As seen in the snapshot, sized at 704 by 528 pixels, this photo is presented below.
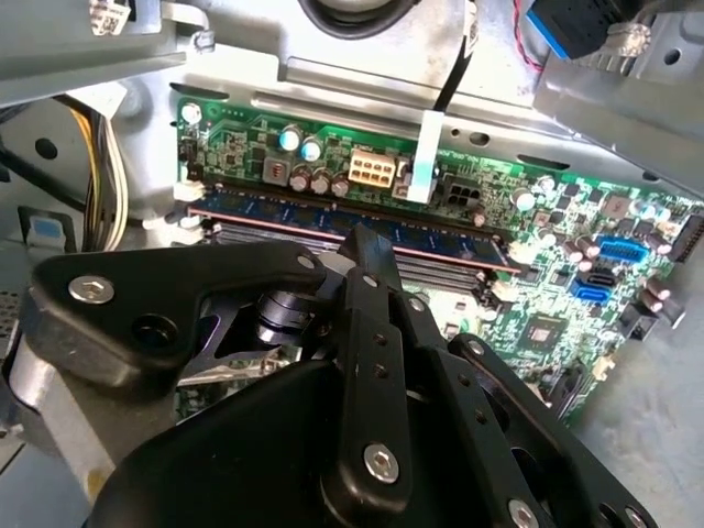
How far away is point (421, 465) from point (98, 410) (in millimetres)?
51

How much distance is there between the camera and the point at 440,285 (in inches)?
8.56

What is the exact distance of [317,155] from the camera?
0.183 metres

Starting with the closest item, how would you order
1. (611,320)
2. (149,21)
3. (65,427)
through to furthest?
1. (65,427)
2. (149,21)
3. (611,320)

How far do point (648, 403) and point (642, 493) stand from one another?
0.146 feet

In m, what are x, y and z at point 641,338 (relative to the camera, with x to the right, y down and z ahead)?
(0.152, 0.039, 0.225)

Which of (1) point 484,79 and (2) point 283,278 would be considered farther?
(1) point 484,79

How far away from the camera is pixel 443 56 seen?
7.27 inches

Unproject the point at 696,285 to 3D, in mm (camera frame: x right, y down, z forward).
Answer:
(164, 10, 204)

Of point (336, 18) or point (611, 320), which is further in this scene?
point (611, 320)

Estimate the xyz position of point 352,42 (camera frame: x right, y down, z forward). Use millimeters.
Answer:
(1, -93, 183)

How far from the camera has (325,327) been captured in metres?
0.108

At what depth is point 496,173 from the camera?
194 mm

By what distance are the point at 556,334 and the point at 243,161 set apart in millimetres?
187

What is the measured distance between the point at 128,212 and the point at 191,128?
6.0 cm

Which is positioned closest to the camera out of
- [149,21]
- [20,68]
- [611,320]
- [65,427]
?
[65,427]

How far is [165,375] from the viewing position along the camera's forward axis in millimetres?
66

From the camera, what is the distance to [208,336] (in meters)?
0.093

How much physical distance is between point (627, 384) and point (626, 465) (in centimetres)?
4.2

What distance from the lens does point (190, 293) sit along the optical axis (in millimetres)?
80

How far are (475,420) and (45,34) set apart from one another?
0.419 feet

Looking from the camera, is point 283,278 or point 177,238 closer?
point 283,278

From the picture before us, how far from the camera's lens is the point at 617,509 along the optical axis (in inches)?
3.03
